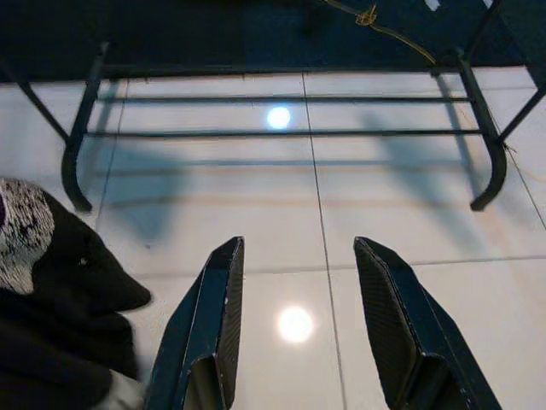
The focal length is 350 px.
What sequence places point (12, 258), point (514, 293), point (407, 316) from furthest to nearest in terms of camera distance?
point (514, 293) → point (12, 258) → point (407, 316)

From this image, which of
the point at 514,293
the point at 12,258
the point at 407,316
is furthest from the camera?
the point at 514,293

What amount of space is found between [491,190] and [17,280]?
883 millimetres

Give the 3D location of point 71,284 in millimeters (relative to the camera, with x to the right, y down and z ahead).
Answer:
(-163, 69, 278)

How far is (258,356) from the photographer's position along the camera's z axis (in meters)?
0.691

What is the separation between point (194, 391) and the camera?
0.066 m

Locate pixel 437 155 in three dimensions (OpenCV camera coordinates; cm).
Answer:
(44.4, -12.1, 92.1)

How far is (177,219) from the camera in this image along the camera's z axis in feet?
2.680

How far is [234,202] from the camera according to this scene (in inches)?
32.96

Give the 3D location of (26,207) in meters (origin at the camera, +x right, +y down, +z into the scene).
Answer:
(-0.176, 0.006, 0.247)

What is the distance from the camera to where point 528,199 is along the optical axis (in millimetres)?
877

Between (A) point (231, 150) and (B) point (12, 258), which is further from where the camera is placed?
(A) point (231, 150)

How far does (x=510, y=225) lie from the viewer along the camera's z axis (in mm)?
845

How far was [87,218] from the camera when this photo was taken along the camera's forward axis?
0.812m

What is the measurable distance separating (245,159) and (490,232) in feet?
2.080

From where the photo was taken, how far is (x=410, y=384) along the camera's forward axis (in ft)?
0.238

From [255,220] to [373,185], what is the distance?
31.1 cm

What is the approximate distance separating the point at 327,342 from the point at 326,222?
26.6 centimetres

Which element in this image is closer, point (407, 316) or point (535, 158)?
point (407, 316)

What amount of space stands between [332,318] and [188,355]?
71.5cm

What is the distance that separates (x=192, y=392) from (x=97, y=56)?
977mm

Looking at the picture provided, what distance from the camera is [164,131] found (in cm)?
92.2

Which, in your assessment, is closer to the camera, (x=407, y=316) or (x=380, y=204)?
(x=407, y=316)
